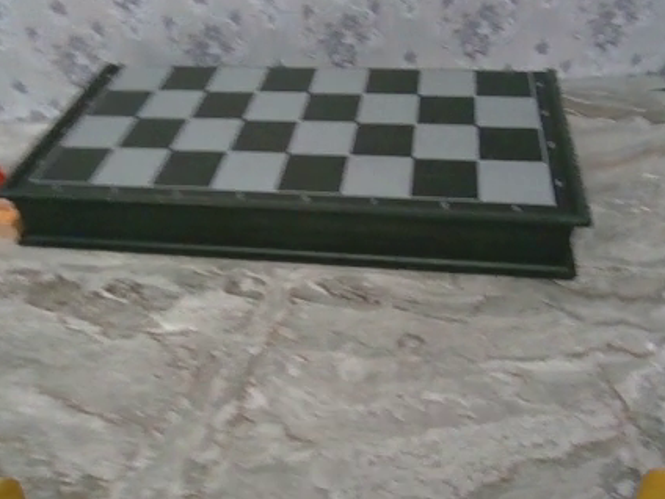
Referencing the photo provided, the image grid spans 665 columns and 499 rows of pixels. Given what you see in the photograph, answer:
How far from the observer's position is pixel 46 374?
0.32 metres

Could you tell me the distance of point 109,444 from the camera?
11.40 inches

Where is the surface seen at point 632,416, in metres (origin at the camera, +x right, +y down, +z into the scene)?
(0.142, 0.079, 0.287)

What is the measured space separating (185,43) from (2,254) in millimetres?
240

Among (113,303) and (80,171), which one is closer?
(113,303)

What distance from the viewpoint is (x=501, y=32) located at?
538 mm

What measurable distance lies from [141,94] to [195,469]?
299 millimetres

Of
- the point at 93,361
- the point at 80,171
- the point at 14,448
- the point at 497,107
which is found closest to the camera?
the point at 14,448

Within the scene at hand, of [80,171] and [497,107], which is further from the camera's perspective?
[497,107]

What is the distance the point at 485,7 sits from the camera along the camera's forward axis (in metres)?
0.52

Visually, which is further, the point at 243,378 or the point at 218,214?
the point at 218,214

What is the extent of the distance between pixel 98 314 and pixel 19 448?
8.8 cm

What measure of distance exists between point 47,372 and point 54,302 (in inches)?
2.13

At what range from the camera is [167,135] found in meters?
0.42

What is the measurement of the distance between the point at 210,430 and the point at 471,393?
12.9 centimetres

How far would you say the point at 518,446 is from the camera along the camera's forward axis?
0.28 metres

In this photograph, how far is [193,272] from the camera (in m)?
0.38

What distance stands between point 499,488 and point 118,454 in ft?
0.58

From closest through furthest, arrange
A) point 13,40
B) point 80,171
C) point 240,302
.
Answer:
1. point 240,302
2. point 80,171
3. point 13,40

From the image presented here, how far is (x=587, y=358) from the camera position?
0.31 m

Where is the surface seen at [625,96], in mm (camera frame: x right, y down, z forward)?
(240, -125, 509)

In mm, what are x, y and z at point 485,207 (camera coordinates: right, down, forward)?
(85, -23, 344)

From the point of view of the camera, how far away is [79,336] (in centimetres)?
34.2
